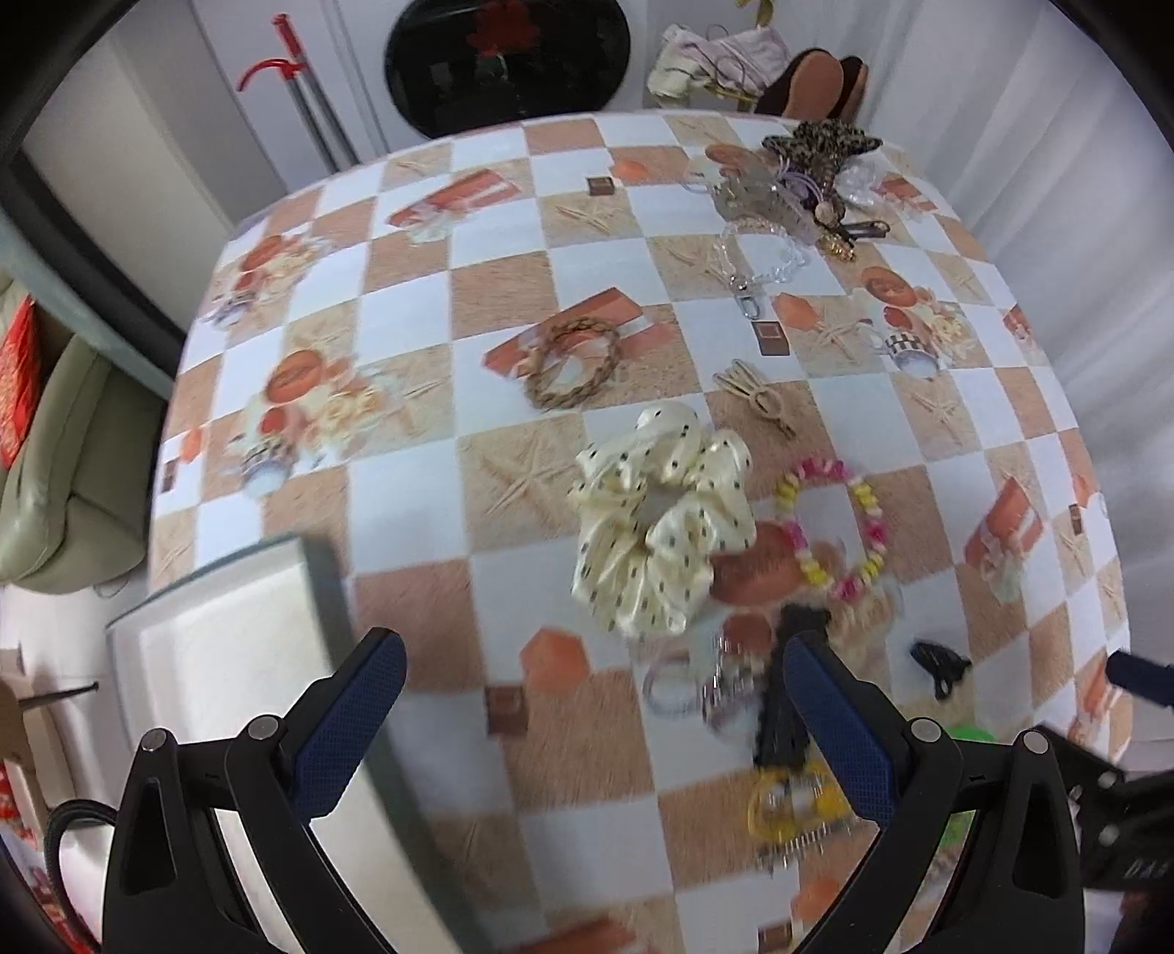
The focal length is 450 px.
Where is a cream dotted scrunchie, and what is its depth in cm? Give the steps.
Position in the image: (642, 574)
Endpoints: (661, 402), (664, 633)
Size in the image = sqrt((664 - 661)**2 + (633 - 402)**2) = 231 px
Real size ~ 9.9 cm
Depth = focal length * real size / size in the image = 450 * 9.9 / 231 = 19.3 cm
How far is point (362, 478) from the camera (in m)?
0.225
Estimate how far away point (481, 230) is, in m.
0.275
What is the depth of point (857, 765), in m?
0.066
